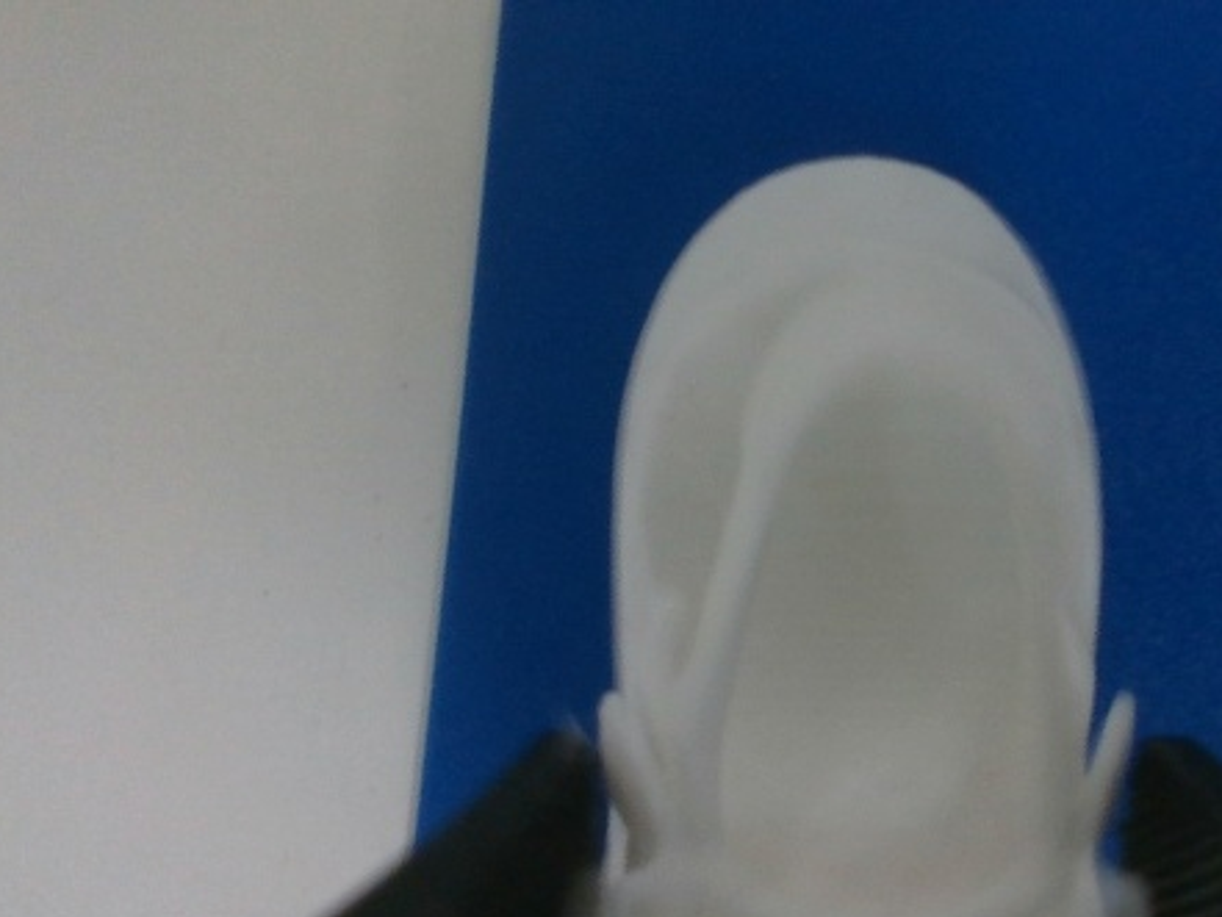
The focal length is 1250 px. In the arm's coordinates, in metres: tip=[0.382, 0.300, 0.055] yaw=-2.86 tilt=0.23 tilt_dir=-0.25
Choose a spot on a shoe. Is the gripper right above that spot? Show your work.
Shoe: at (854, 527)
Spot straight below the gripper: (878, 751)
Gap right in the picture ≈ -0.004 m
Gap up in the picture ≈ 0.022 m
Picture right, in the arm's axes = (cos(yaw), sin(yaw)) = (cos(-2.86), sin(-2.86)) = (-0.961, -0.278)
Picture up, in the arm's axes = (-sin(yaw), cos(yaw)) = (0.278, -0.961)
Move = gap right * picture right + gap up * picture up = -0.004 * (-0.961, -0.278) + 0.022 * (0.278, -0.961) = (0.010, -0.020) m
Target = tip + move = (0.382, 0.300) + (0.010, -0.020) = (0.392, 0.280) m
Distance to move = sqrt(0.010^2 + (-0.020)^2) = 0.022 m
Lined up (within 0.02 m)? 0.022 >= 0.02, so no
